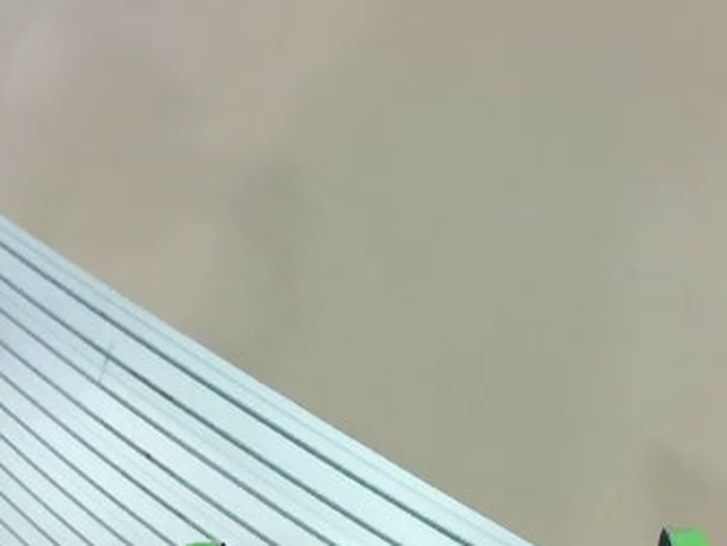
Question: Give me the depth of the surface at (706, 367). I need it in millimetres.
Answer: 363 millimetres.

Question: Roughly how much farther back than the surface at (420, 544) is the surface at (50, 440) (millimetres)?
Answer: 165 millimetres.

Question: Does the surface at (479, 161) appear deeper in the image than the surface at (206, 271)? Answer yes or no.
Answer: No.

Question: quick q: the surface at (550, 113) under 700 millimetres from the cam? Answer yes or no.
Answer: Yes.

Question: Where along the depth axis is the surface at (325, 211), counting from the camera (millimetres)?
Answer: 451 millimetres.

